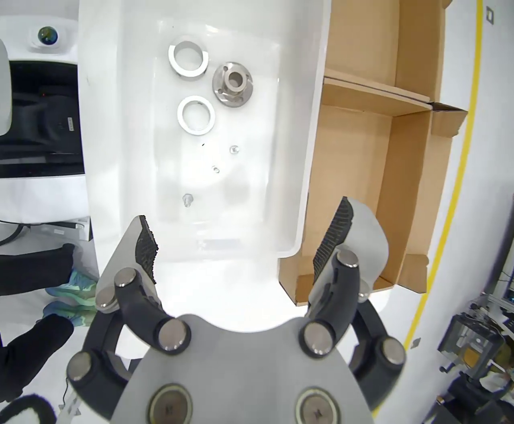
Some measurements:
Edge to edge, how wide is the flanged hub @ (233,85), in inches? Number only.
2.1

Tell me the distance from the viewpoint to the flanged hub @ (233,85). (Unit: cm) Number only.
24.9

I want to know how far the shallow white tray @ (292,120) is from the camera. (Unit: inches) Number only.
10.4

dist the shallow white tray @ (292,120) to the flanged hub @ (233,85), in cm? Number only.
9.2

